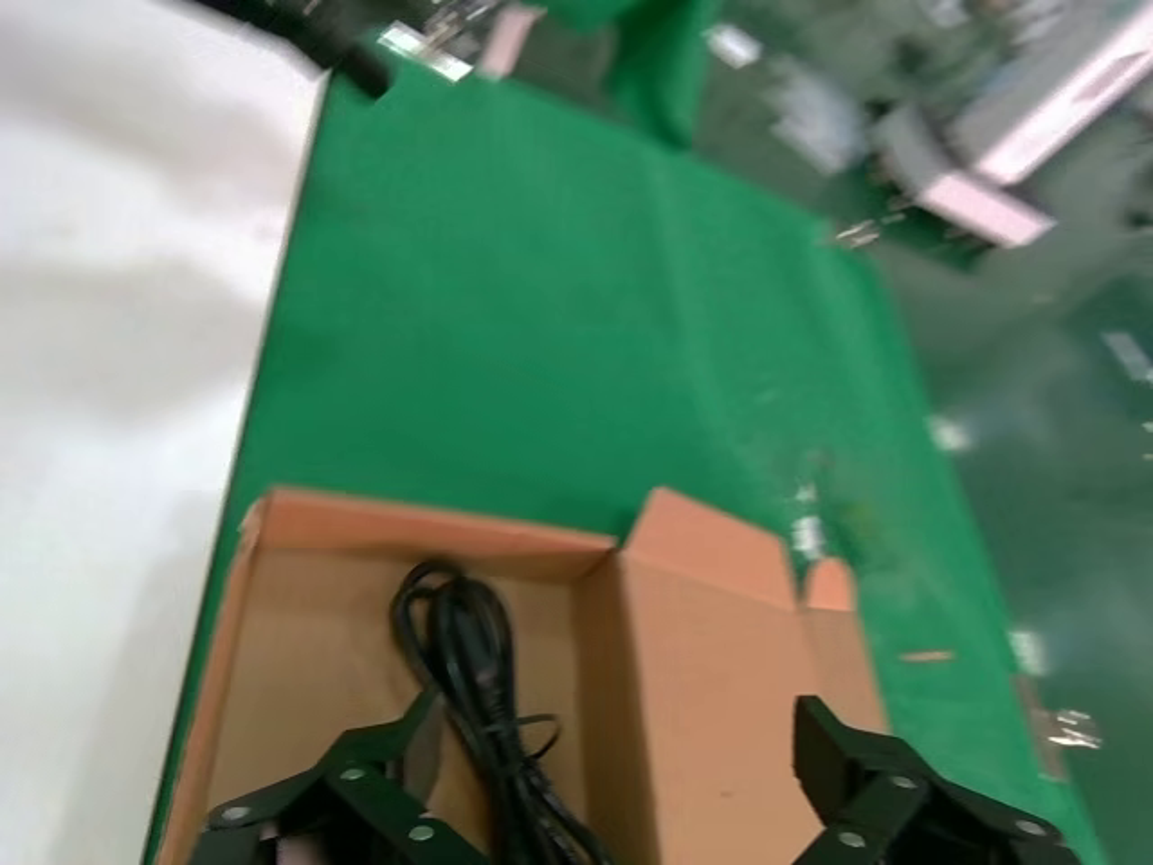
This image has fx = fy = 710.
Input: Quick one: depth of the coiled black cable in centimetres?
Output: About 33 cm from the camera.
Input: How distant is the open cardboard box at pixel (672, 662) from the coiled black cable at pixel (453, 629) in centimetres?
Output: Estimated: 11 cm.
